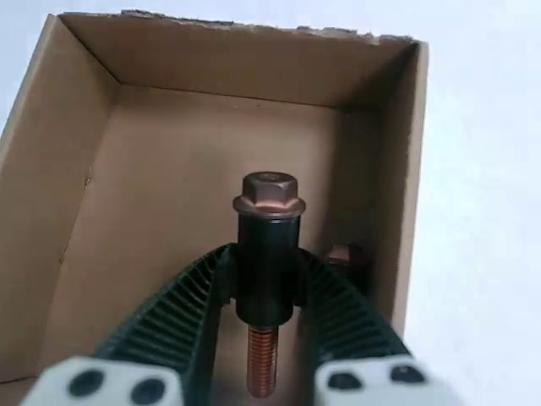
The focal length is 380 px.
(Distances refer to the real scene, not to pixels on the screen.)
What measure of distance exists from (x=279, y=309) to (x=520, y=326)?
0.337 ft

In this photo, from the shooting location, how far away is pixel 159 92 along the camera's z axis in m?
0.20

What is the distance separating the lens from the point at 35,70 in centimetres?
15.2

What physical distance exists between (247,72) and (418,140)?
0.272ft

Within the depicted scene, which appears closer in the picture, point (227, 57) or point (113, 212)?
point (227, 57)

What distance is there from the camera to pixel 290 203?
117mm

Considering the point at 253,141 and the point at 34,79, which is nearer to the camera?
the point at 34,79

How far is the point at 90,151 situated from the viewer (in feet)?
0.62

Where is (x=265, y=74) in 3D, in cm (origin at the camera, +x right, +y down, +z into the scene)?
(-0.6, -5.7, 16.9)

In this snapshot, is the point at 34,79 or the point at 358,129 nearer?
the point at 34,79

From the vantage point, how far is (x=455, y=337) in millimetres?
156

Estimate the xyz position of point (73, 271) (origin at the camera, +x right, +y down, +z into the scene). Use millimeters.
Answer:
(-96, 32, 179)

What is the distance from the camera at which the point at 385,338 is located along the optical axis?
89mm

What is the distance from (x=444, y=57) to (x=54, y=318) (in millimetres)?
223

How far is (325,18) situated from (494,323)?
168 mm

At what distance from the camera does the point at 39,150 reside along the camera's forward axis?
15.8cm

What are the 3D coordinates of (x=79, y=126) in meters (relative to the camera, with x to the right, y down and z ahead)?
(-0.093, -0.036, 0.179)

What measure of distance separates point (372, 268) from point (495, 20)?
0.479ft

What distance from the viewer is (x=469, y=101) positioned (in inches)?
7.20

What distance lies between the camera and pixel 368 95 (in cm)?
16.9

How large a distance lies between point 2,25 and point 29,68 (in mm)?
117
